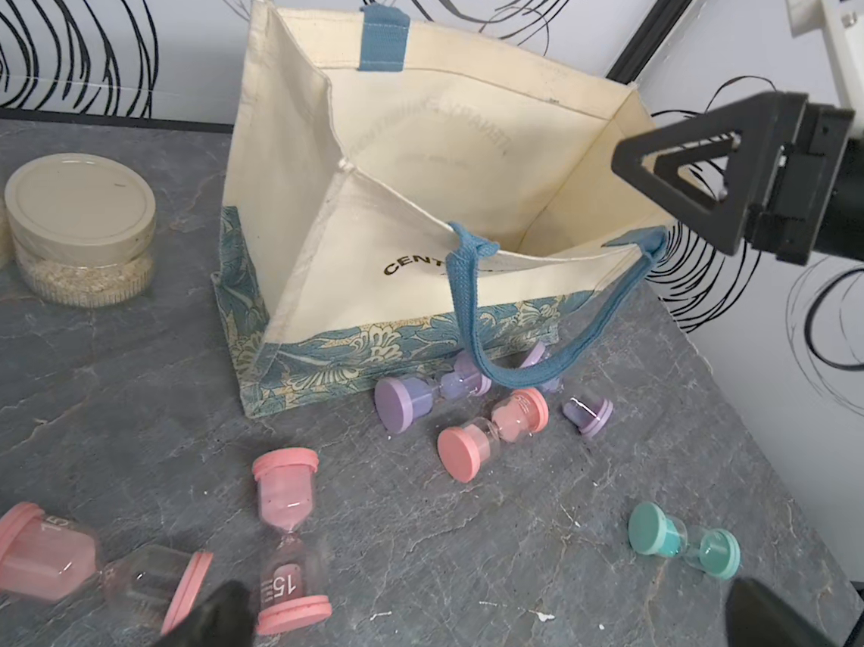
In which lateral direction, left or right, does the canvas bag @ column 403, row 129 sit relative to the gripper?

Left.

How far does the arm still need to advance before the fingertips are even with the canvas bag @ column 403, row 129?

Around 36.4 cm.

